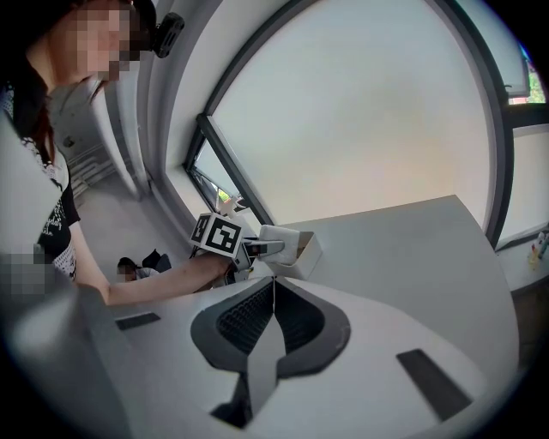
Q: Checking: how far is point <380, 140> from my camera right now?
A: 46.4 cm
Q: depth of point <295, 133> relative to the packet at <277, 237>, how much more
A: 37.2 cm
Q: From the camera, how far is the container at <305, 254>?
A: 30.3 cm
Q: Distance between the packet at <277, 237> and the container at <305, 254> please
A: 8.0 cm
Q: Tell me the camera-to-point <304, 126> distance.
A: 63.7 cm
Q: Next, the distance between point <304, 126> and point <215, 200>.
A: 156.7 cm
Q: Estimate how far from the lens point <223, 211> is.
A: 47.1 cm
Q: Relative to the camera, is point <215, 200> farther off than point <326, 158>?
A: yes
